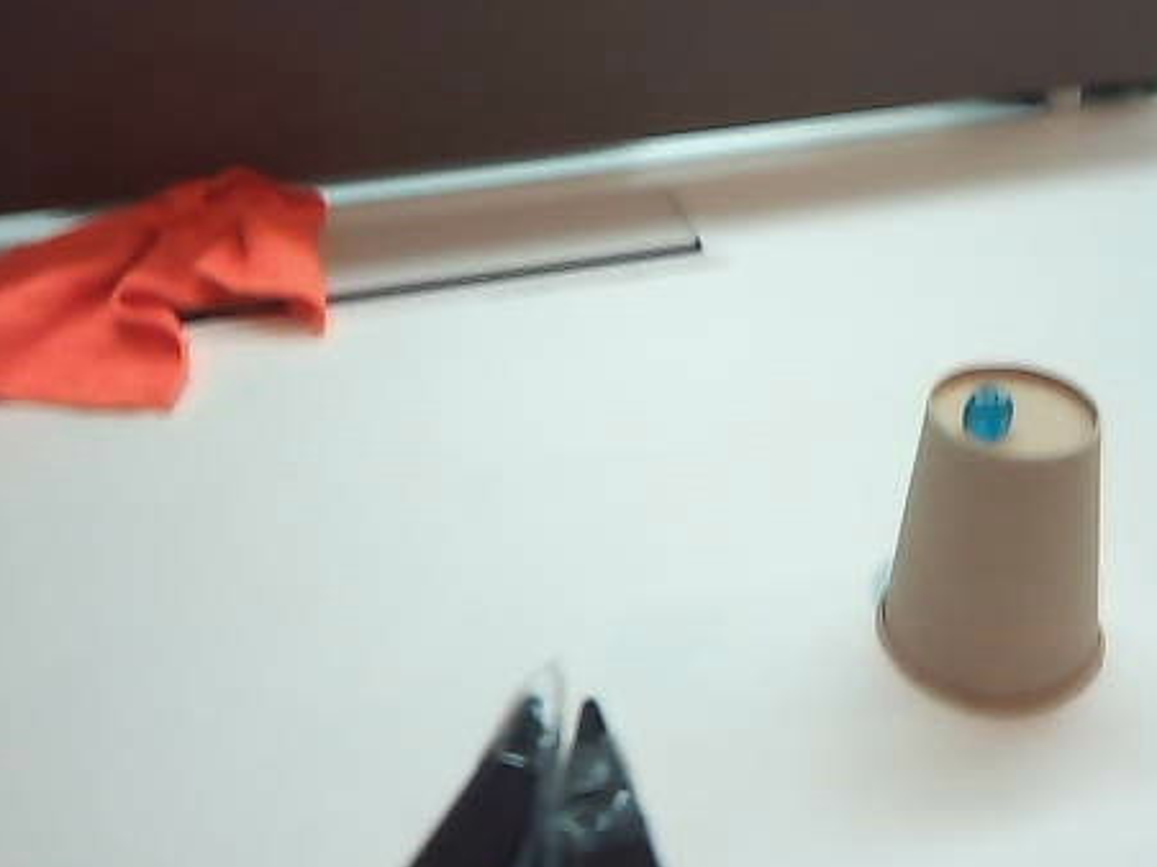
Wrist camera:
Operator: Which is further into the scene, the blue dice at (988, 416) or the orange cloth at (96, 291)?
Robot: The orange cloth
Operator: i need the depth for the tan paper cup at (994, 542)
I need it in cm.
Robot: About 35.6cm
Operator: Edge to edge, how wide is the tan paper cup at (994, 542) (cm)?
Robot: About 6.5cm
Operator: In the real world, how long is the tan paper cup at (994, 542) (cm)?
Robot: About 11.0cm
